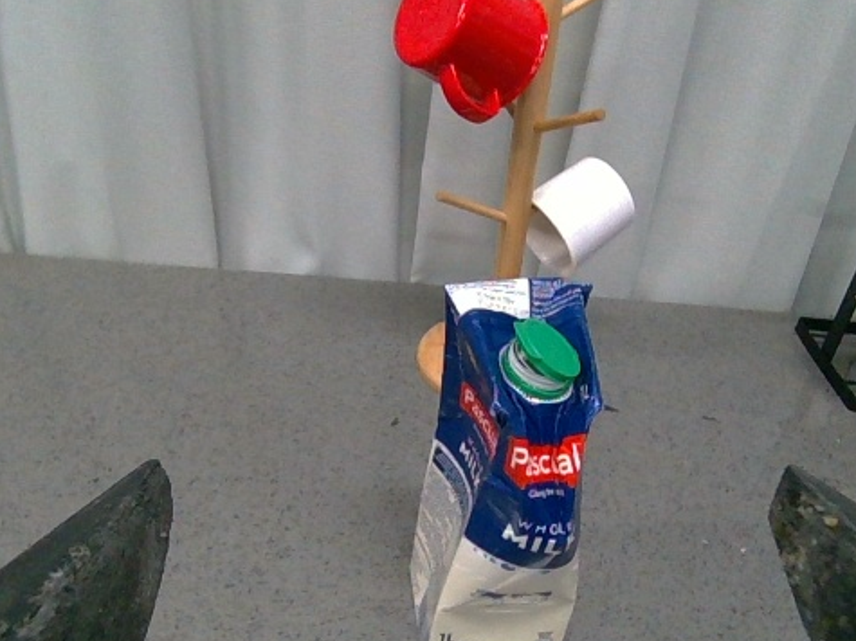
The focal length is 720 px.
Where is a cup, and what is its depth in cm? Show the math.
Position in the image: (474, 35)
Opposite edges: (400, 3), (532, 76)
Size in pixels = √((532 − 400)² + (76 − 3)²) = 151 px
True size ≈ 9.4 cm
Depth = focal length × true size / size in pixels = 720 × 9.4 / 151 = 44.8 cm
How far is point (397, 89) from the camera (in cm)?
63.7
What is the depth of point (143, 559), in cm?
9.0
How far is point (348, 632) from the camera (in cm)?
39.7
